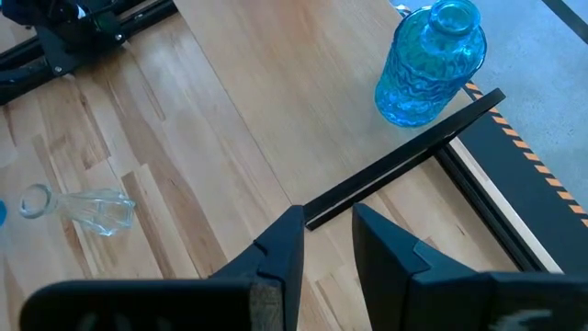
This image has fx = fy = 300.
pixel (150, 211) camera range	430 millimetres
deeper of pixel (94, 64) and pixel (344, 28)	Pixel (94, 64)
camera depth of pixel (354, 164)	276 millimetres
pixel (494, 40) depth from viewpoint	1368 millimetres
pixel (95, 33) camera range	470 millimetres
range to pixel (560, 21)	1354 millimetres
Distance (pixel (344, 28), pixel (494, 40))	1426 millimetres
